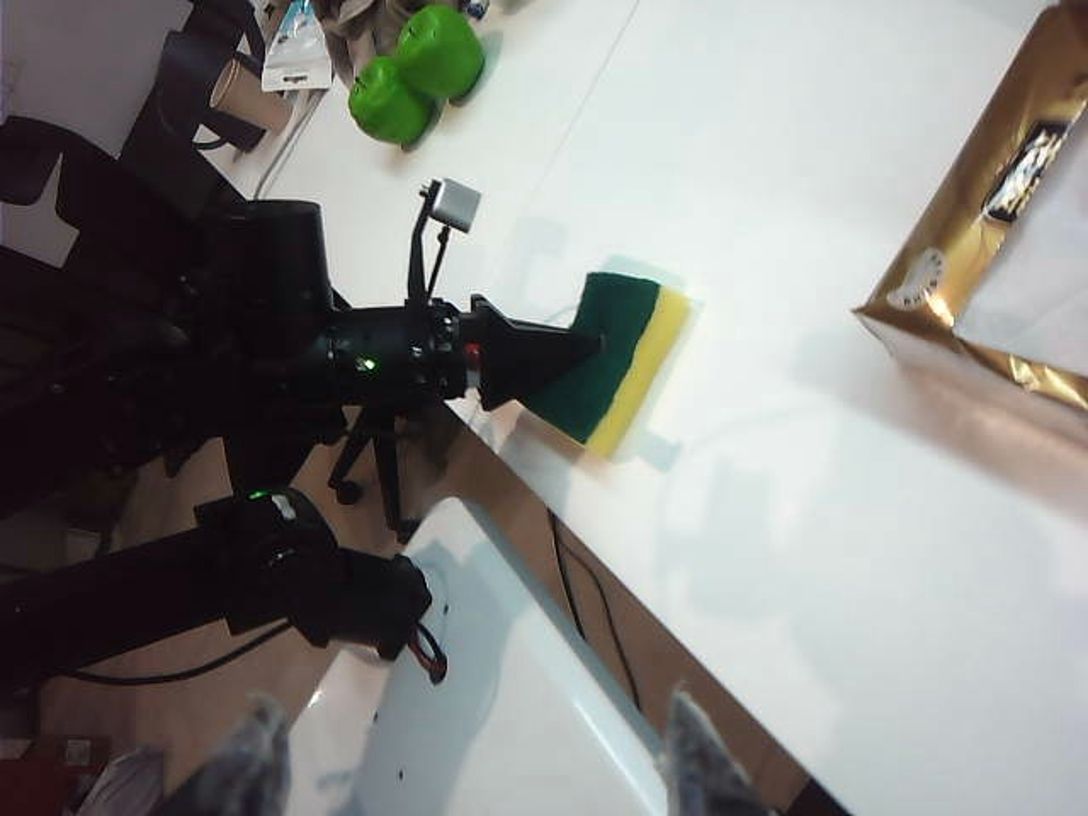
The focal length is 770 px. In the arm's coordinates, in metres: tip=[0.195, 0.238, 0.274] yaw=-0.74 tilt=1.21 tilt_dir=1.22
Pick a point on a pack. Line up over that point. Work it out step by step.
Pack: pixel (1025, 172)
Where the gripper would land: (1073, 792)
Gap right in the image ~ 0.051 m (measured parallel to the ground, though from here the point appears left of the landing spot)
Gap up in the image ~ 0.186 m
Image right, in the arm's axes = (cos(yaw), sin(yaw)) = (cos(-0.74), sin(-0.74)) = (0.738, -0.674)
Image up, in the arm's axes = (-sin(yaw), cos(yaw)) = (0.674, 0.738)
Move = gap right * image right + gap up * image up = 0.051 * (0.738, -0.674) + 0.186 * (0.674, 0.738) = (0.163, 0.103) m
Goal = tip + move = (0.195, 0.238) + (0.163, 0.103) = (0.358, 0.341) m
Length of the move = sqrt(0.163**2 + 0.103**2) = 0.193 m
Lined up before moving (within 0.02 m)? 0.193 >= 0.02, so no
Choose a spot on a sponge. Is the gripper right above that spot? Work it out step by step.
Sponge: pixel (626, 357)
Where the gripper would land: (1073, 792)
Gap right in the image ~ -0.170 m
Gap up in the image ~ 0.232 m
Image right, in the arm's axes = (cos(yaw), sin(yaw)) = (cos(-0.74), sin(-0.74)) = (0.738, -0.674)
Image up, in the arm's axes = (-sin(yaw), cos(yaw)) = (0.674, 0.738)
Move = gap right * image right + gap up * image up = -0.170 * (0.738, -0.674) + 0.232 * (0.674, 0.738) = (0.031, 0.286) m
Goal = tip + move = (0.195, 0.238) + (0.031, 0.286) = (0.226, 0.524) m
Length of the move = sqrt(0.031**2 + 0.286**2) = 0.288 m
Lined up (within 0.02 m)? 0.288 >= 0.02, so no
